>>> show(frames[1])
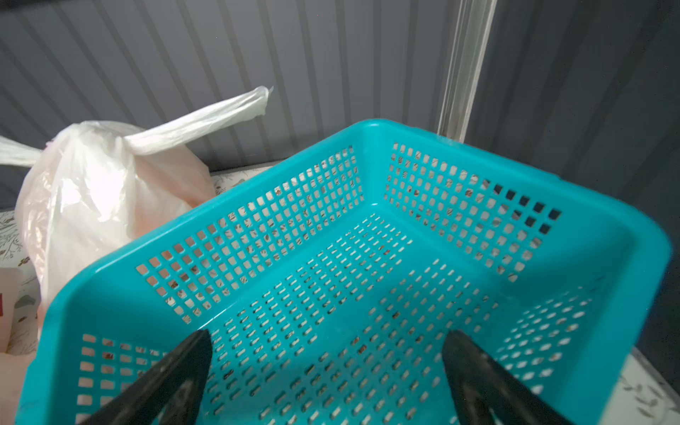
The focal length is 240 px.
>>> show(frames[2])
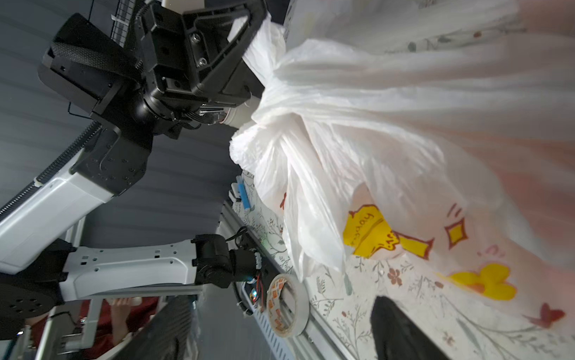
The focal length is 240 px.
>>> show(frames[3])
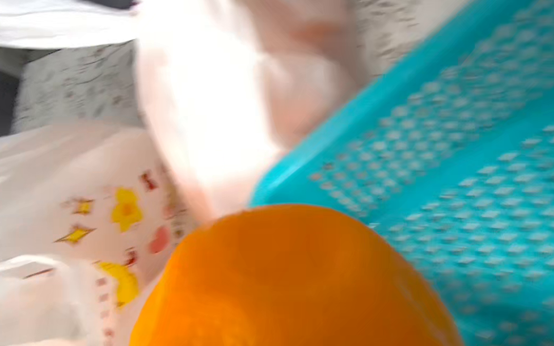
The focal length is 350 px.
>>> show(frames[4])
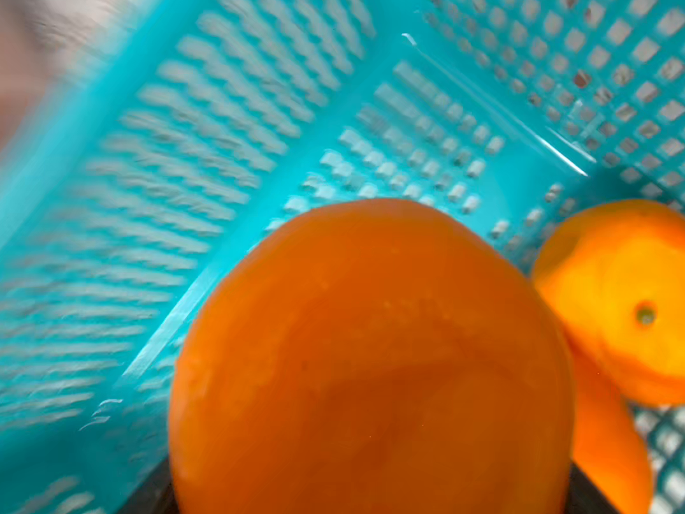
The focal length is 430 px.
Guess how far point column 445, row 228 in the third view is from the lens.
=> The camera is 0.248 meters from point column 445, row 228 in the third view.
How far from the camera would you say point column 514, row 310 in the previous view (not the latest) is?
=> Point column 514, row 310 in the previous view (not the latest) sits about 0.213 meters away.
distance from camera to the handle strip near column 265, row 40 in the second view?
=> 0.174 meters, roughly.
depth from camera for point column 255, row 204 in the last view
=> Estimated at 0.232 meters.
